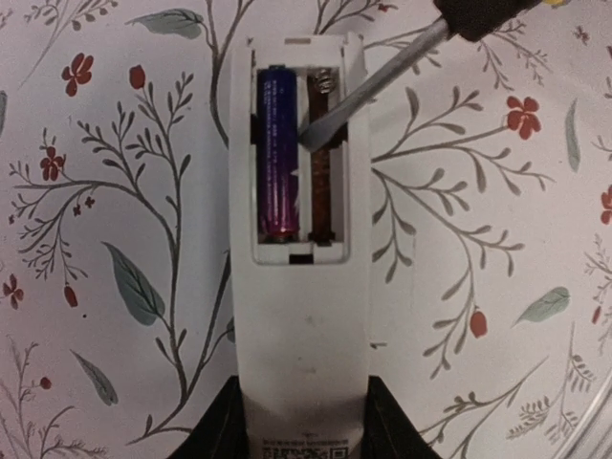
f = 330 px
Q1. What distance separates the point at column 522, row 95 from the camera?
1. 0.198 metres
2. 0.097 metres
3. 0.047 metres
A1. 2.

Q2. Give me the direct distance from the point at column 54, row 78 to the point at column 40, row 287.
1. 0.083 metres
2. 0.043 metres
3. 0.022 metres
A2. 1.

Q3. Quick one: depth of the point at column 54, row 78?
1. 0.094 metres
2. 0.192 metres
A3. 1.

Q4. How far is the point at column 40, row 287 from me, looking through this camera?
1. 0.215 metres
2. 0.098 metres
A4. 2.

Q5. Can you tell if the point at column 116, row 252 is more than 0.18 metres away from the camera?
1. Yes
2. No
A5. 2.

